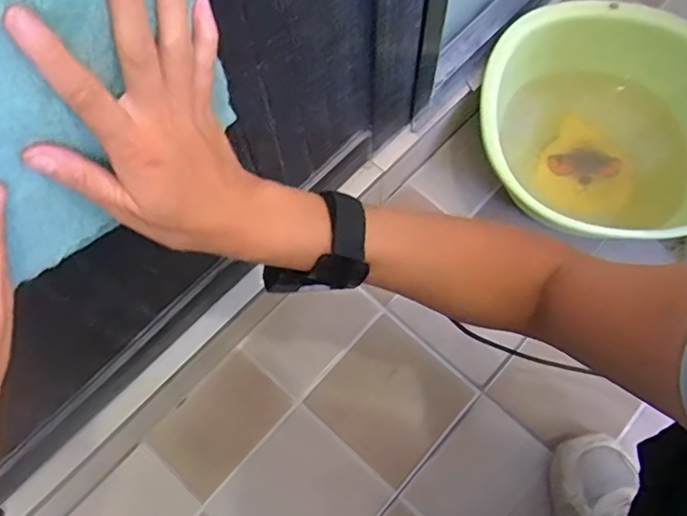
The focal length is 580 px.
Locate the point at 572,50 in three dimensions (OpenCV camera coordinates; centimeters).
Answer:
(28.6, -25.9, 71.9)

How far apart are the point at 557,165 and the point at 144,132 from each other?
0.56 meters

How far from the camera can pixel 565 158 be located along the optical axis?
0.71 meters

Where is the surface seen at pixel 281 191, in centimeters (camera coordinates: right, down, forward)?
(-3.9, -4.2, 36.5)

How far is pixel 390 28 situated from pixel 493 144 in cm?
20.2

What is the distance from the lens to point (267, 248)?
1.156 feet

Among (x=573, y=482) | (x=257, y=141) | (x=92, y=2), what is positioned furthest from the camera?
(x=573, y=482)

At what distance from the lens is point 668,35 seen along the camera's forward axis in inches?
26.19

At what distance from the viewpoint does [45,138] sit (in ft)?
0.95

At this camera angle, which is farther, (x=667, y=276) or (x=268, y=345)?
(x=268, y=345)

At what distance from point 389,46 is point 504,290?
0.25 metres

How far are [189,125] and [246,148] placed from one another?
13.6 centimetres

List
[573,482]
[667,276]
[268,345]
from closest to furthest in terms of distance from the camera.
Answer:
[667,276], [573,482], [268,345]

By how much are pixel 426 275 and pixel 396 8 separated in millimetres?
226

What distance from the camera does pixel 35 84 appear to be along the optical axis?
0.27m

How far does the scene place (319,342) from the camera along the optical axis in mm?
669

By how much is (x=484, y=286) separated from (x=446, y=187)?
36.6 cm

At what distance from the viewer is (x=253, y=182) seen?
1.186ft

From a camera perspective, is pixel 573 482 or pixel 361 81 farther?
pixel 573 482

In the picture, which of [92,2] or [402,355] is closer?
[92,2]

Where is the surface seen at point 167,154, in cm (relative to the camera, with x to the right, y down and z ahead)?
(-9.4, -5.5, 31.5)

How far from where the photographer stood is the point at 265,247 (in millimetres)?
352

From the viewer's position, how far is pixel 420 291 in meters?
0.38
